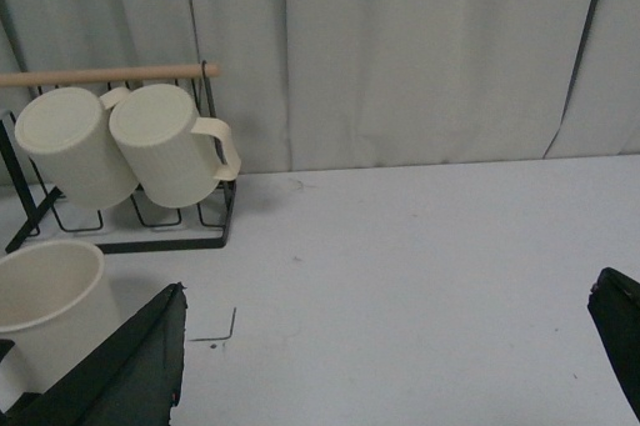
the cup at (159, 130), width
I need it in cm. Answer in a sentence. -> That'd be about 8 cm.
How far off is the cup at (159, 130) from whoever took this picture, in cm? Tell me briefly. -> About 43 cm.
